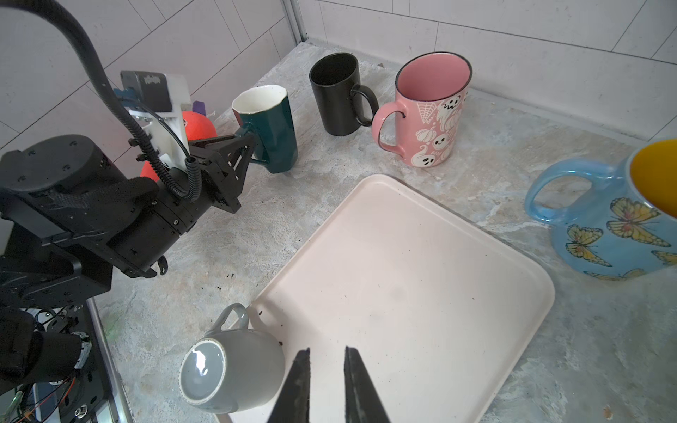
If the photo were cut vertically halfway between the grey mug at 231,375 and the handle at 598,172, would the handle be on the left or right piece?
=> right
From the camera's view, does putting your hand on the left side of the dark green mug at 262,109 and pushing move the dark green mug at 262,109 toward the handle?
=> yes
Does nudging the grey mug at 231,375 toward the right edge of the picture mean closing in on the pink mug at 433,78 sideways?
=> yes
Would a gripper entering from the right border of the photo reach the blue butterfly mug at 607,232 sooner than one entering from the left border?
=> yes
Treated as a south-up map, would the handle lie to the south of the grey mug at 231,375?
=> yes
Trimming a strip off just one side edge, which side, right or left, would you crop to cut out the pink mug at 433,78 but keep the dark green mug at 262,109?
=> right
